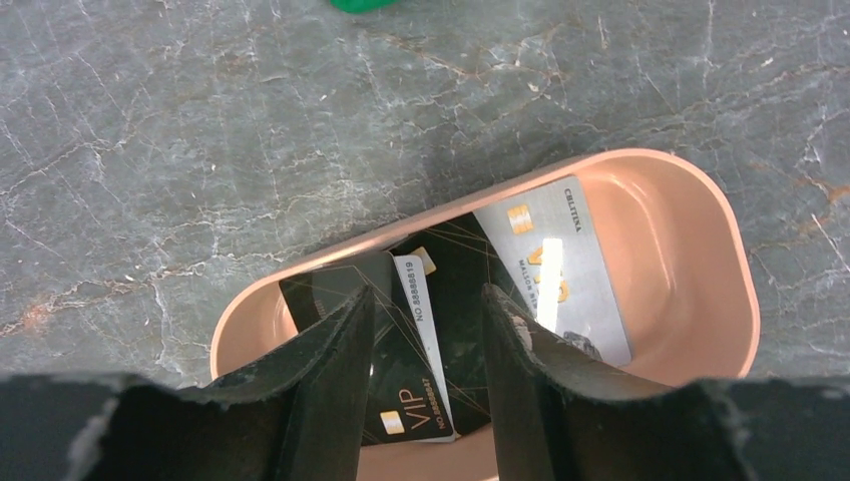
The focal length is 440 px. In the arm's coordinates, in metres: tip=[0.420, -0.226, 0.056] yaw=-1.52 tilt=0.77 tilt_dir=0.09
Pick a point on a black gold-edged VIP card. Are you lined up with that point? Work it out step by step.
Black gold-edged VIP card: pixel (405, 408)
Spot straight below the gripper: (429, 283)
Error right in the picture ~ -0.012 m
Error up in the picture ~ -0.056 m
Picture right, in the arm's axes = (cos(yaw), sin(yaw)) = (cos(-1.52), sin(-1.52)) = (0.051, -0.999)
Picture up, in the arm's axes = (-sin(yaw), cos(yaw)) = (0.999, 0.051)
Move = error right * picture right + error up * picture up = -0.012 * (0.051, -0.999) + (-0.056) * (0.999, 0.051) = (-0.057, 0.009) m
Goal = tip + move = (0.420, -0.226) + (-0.057, 0.009) = (0.363, -0.217) m
Length of the move = sqrt((-0.057)**2 + 0.009**2) = 0.058 m
Lined up (within 0.02 m)? 0.058 >= 0.02, so no
